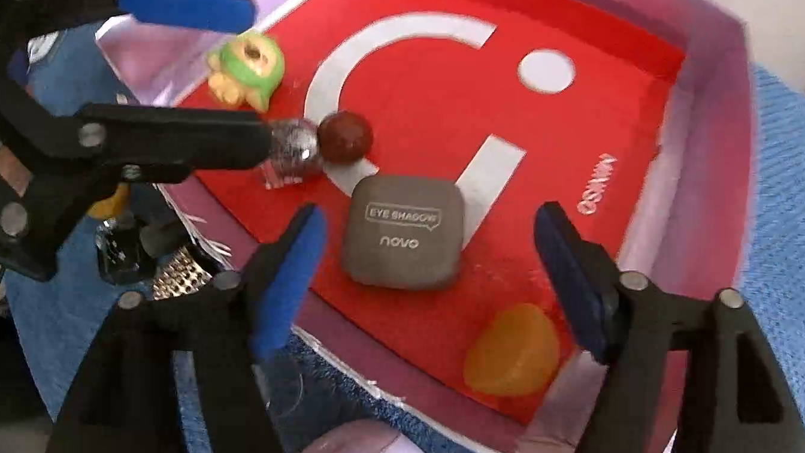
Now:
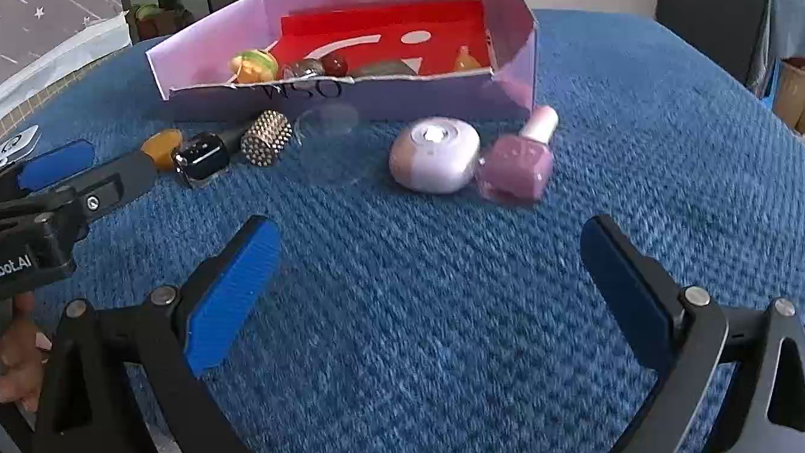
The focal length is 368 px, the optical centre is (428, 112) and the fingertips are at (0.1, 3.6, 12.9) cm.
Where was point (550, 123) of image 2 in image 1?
out of view
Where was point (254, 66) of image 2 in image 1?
[228, 84]
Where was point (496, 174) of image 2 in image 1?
out of view
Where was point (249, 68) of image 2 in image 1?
[218, 87]
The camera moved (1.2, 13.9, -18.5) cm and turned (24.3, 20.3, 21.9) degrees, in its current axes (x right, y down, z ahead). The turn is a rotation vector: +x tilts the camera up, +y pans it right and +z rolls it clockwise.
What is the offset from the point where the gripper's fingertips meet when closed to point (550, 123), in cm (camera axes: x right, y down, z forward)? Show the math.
Same point in image 1: out of view, so can't triangulate
Depth ≈ 21.6 cm
Right of the camera ≈ 7.4 cm
Down from the camera ≈ 0.7 cm
From the fingertips = (right, down, depth) - fingertips = (7.4, 0.7, 21.6) - (0.1, 3.6, 12.9) = (7.3, -2.9, 8.7) cm
If I closed now, would that point be between the fingertips? no
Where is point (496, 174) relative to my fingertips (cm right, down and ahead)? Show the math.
Same point in image 1: out of view, so can't triangulate
Depth ≈ 18.1 cm
Right of the camera = (x - centre x) · depth / focal length = (496 - 428) · 18.1 / 368 = 3.3 cm
Down from the camera = (y - centre y) · depth / focal length = (174 - 112) · 18.1 / 368 = 3.0 cm
From the fingertips = (right, down, depth) - fingertips = (3.3, 3.0, 18.1) - (0.1, 3.6, 12.9) = (3.2, -0.6, 5.2) cm
If I closed now, would that point be between the fingertips? no
